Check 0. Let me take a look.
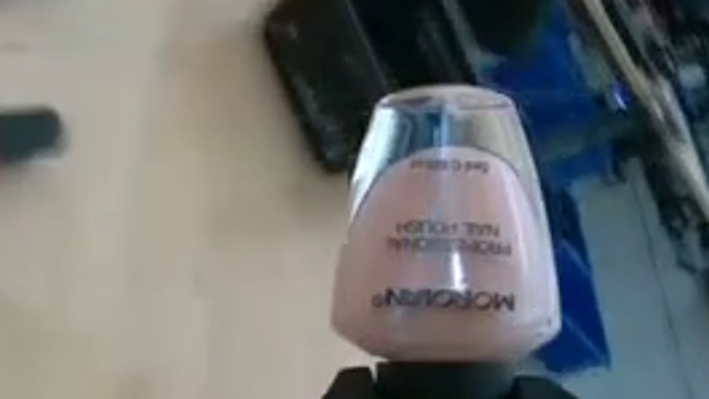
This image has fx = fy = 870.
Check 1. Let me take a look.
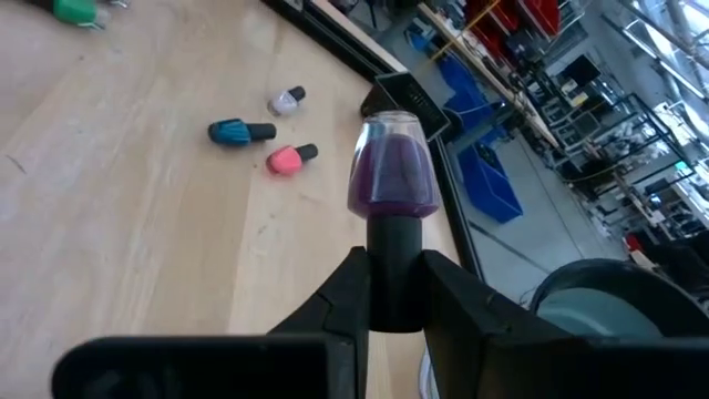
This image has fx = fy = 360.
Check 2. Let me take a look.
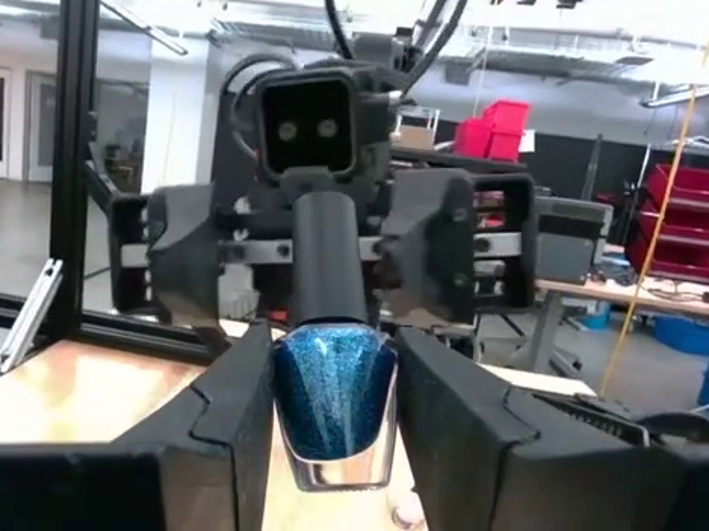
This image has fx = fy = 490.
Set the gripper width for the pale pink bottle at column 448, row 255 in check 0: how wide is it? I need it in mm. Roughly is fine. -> The pale pink bottle at column 448, row 255 in check 0: about 23 mm.
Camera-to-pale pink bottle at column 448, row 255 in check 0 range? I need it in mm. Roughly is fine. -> About 95 mm.
